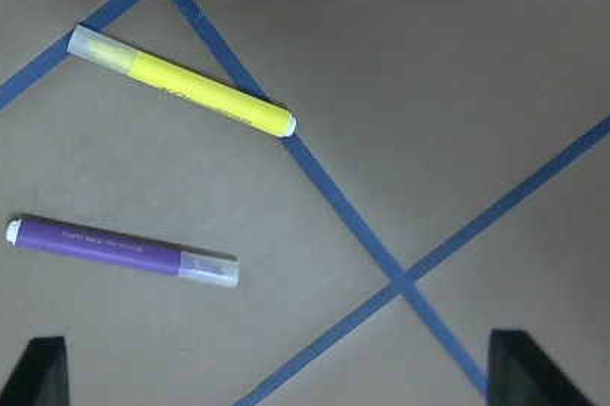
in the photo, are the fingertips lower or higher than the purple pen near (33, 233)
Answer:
The fingertips are lower in the photo.
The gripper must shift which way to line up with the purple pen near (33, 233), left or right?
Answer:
Looks like left.
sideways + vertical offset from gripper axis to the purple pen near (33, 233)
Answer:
It's 0.118 m to the left and 0.040 m down in the gripper's frame.
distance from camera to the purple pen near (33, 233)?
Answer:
About 0.381 m from the camera.
